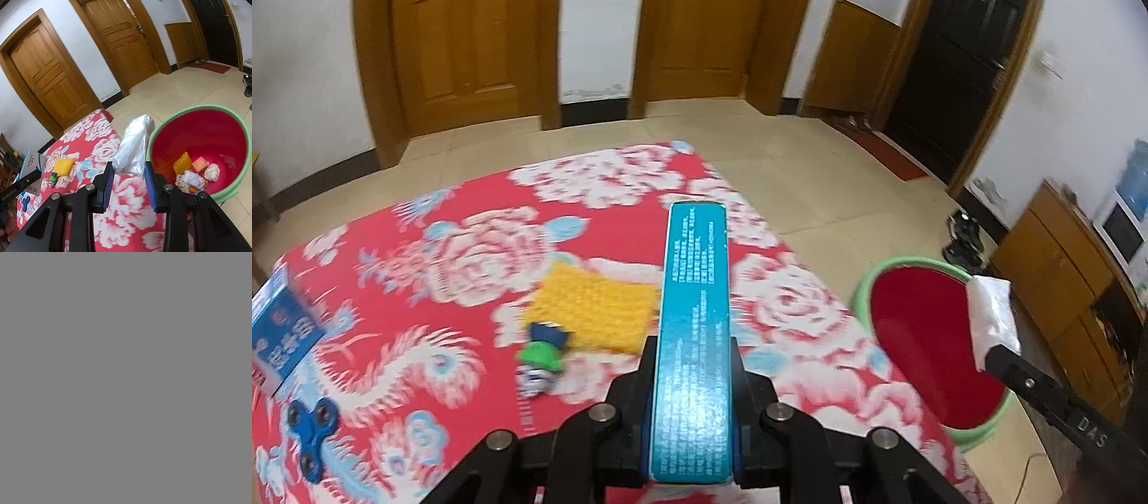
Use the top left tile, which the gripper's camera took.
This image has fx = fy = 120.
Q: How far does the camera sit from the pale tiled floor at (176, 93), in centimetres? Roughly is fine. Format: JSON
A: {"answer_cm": 133}
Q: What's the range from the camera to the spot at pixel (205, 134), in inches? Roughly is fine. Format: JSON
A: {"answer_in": 12}
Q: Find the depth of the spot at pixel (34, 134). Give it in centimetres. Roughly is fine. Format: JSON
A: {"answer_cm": 157}
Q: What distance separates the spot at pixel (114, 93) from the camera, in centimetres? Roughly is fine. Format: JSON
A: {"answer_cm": 175}
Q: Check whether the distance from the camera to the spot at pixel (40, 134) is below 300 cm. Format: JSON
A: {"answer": true}
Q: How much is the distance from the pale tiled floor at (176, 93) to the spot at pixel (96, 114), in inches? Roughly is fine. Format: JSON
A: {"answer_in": 47}
